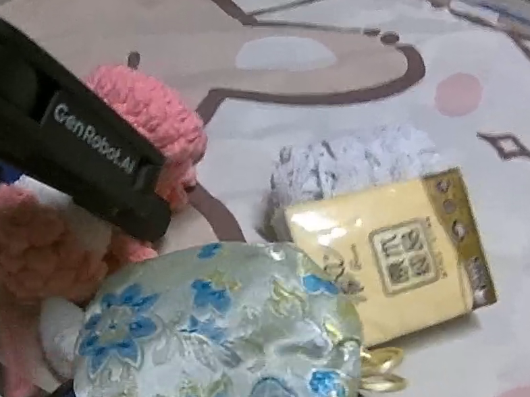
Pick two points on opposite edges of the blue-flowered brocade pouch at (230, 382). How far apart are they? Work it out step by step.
True size ≈ 6.6 cm
Edge pixels: (73, 382), (360, 382)
Apparent size = 360 - 73 = 287 px
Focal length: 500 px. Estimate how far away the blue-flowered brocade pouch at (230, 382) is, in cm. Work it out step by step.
Depth = focal length · true size / apparent size = 500 · 6.6 / 287 = 11.5 cm
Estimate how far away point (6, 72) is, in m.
0.091
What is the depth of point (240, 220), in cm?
23.1
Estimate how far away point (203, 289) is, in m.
0.117
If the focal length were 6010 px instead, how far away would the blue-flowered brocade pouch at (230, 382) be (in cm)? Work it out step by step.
Depth = focal length · true size / apparent size = 6010 · 6.6 / 287 = 138.2 cm
